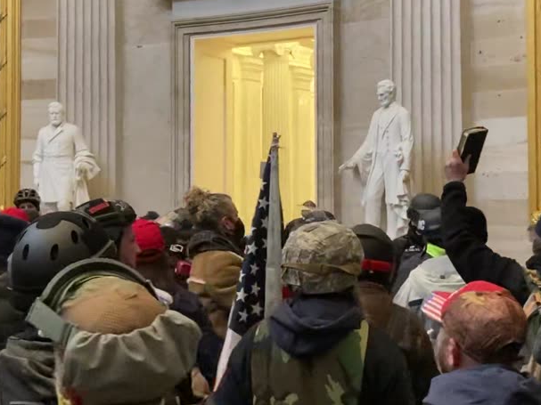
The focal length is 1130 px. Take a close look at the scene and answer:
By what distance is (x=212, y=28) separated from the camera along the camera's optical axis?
52.4 feet

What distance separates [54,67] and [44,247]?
553 inches

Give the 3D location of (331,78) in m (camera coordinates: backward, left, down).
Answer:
(-14.87, -0.81, -1.63)

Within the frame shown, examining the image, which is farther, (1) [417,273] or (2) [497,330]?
(1) [417,273]

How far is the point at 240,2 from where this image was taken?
15.8 meters

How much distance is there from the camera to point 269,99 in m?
18.0

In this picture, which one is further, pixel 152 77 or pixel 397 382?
pixel 152 77

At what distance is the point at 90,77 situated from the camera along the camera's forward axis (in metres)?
16.6

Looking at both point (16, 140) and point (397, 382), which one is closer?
point (397, 382)

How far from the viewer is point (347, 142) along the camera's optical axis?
48.8 ft

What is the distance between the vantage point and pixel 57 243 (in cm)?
324

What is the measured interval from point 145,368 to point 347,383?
1311 mm

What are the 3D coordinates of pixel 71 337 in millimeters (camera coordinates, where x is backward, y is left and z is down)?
(-2370, 416, 283)

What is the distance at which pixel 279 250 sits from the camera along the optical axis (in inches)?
184

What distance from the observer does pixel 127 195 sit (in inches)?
651

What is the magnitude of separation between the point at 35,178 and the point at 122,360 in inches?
561

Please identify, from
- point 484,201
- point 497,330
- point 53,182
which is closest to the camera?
point 497,330

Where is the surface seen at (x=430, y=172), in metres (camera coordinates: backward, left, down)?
(-13.62, -1.91, -0.36)

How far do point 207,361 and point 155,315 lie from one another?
8.14 feet

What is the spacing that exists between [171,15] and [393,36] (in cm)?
379

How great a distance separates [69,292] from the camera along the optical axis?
255cm

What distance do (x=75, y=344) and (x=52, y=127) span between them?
1417 cm

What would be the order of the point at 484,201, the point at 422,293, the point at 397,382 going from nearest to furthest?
the point at 397,382, the point at 422,293, the point at 484,201
